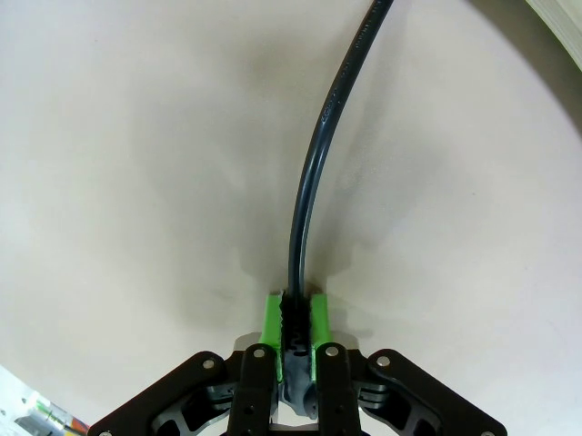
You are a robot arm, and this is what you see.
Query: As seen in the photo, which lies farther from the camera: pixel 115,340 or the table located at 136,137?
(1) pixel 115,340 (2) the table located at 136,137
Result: 1
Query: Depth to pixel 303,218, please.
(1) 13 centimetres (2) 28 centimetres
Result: 1
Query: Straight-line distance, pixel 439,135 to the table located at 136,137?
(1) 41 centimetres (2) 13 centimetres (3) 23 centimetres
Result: 2
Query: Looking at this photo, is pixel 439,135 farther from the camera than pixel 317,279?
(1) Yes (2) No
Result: 2
